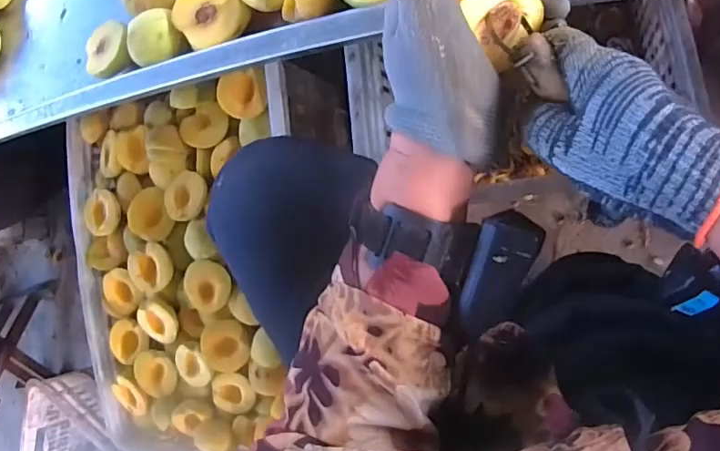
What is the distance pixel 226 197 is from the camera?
0.421 m

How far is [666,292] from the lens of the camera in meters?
0.278

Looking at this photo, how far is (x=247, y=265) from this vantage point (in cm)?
43.1

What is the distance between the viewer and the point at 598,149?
243 millimetres

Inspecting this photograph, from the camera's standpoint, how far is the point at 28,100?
595 millimetres

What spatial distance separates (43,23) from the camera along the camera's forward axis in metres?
0.584

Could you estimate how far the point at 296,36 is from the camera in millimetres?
403

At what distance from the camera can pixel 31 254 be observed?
1159 mm

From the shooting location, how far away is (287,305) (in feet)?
1.415
